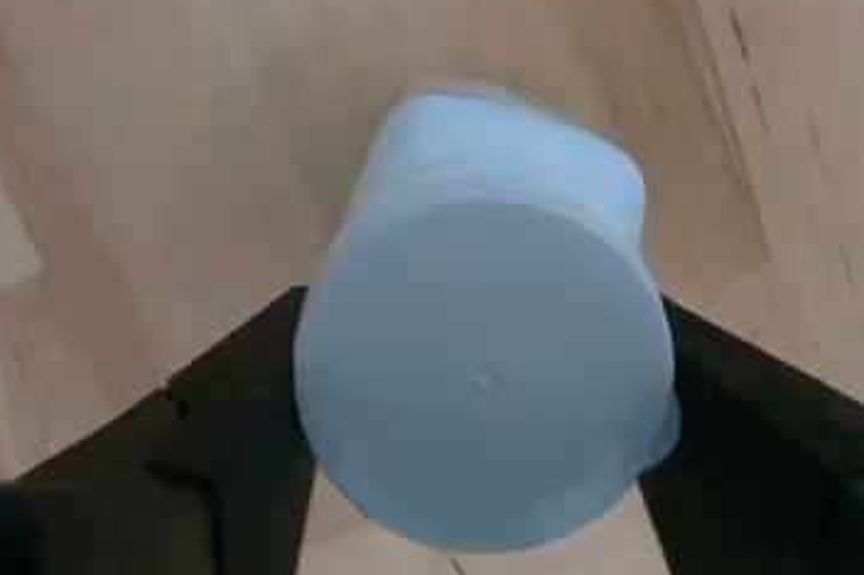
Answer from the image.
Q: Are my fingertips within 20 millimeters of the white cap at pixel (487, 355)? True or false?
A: false
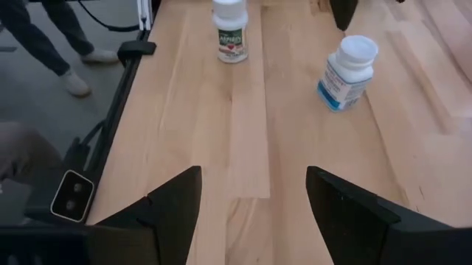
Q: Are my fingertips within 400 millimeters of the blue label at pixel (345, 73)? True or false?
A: true
